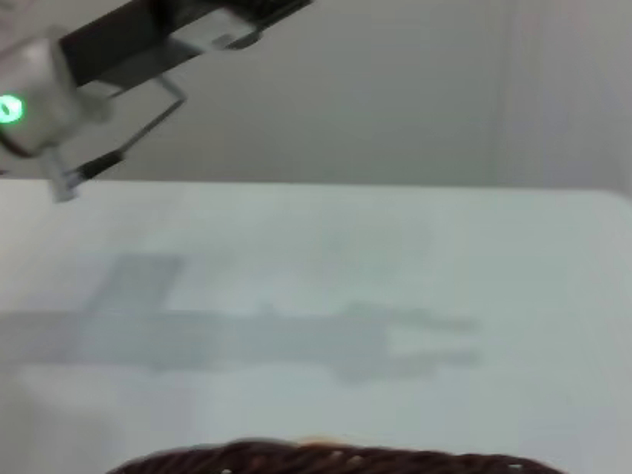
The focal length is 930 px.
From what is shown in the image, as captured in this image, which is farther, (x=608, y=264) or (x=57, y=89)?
(x=608, y=264)

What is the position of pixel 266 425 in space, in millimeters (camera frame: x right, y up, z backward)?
(-29, -108, -531)

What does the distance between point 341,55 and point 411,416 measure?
0.45 meters

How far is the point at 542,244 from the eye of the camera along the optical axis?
73.9 centimetres

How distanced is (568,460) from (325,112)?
49.5 centimetres

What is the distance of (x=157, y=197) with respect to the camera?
2.689 ft

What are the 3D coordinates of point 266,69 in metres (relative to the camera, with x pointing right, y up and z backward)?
(-0.046, 0.157, -0.893)

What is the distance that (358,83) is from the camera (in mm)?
908

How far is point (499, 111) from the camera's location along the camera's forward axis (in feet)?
3.04

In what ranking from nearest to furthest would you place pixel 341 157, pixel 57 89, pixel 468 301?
pixel 57 89, pixel 468 301, pixel 341 157

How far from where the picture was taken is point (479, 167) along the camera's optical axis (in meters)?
0.96

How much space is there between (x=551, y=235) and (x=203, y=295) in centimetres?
29.1

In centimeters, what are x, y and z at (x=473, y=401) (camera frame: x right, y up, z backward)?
(9.5, -10.0, -55.5)

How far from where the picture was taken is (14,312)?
25.64 inches

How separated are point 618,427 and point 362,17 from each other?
19.10 inches

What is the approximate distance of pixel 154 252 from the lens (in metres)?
0.72

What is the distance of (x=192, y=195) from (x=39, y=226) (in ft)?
0.43

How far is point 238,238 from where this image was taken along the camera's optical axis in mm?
743

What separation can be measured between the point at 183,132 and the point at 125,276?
25.5 cm

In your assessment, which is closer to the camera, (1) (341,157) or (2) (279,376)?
(2) (279,376)

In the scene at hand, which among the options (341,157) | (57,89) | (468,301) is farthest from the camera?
(341,157)

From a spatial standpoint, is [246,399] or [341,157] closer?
[246,399]

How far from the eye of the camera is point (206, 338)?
615 millimetres
